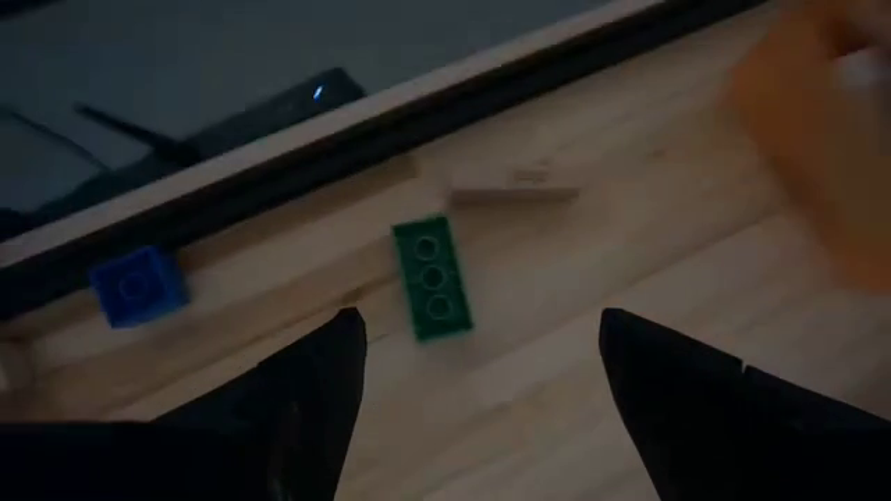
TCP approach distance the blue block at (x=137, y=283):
0.111 m
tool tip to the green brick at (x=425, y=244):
0.138 m
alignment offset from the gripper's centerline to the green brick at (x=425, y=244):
0.023 m to the left, then 0.023 m down
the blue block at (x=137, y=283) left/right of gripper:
left
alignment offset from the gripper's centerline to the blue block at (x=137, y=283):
0.168 m to the left, then 0.035 m down
